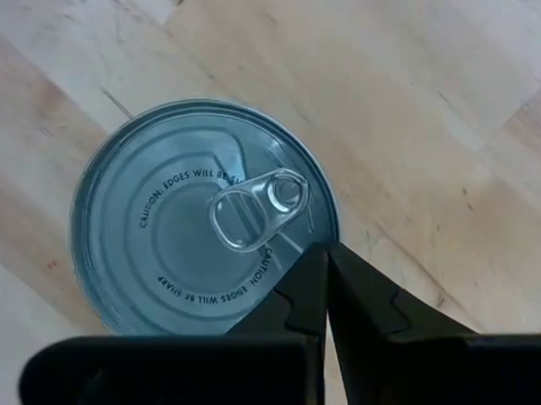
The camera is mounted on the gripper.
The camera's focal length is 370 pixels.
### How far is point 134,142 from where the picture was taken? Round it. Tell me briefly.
The depth of point 134,142 is 0.12 metres.

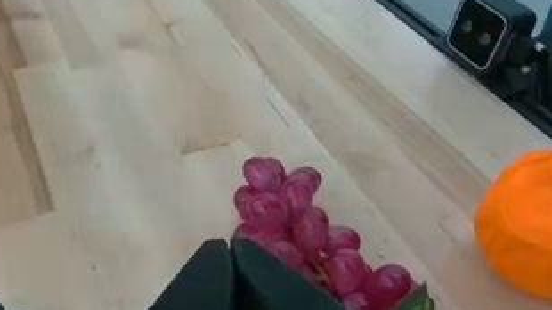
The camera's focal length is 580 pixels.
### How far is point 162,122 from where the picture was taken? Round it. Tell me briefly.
The depth of point 162,122 is 0.40 metres.

